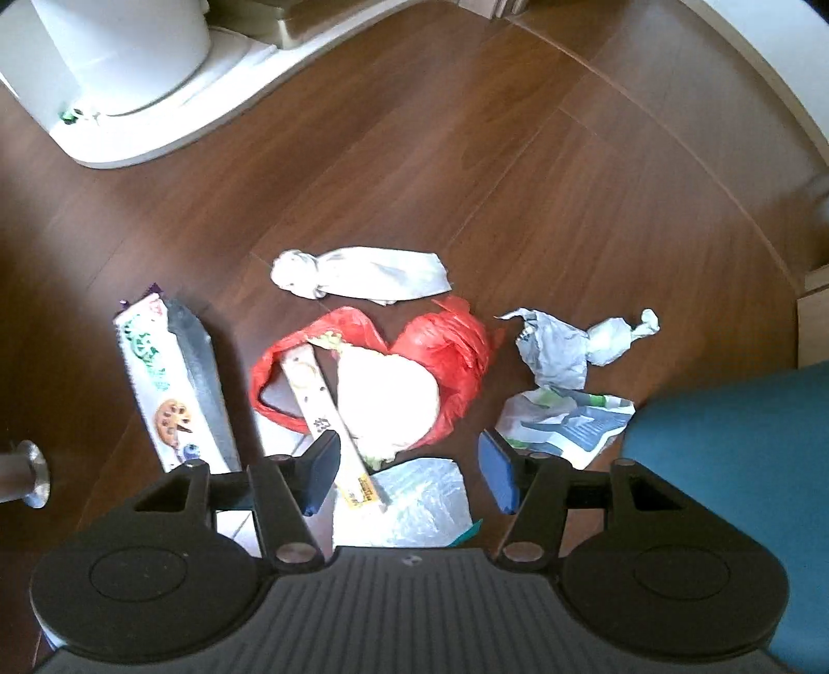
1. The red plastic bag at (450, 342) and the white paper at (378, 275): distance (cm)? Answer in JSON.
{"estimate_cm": 9.0}
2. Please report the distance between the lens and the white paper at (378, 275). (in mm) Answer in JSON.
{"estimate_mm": 333}
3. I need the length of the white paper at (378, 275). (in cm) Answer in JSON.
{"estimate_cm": 15.5}
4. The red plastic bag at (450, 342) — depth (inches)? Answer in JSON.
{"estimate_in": 11.7}
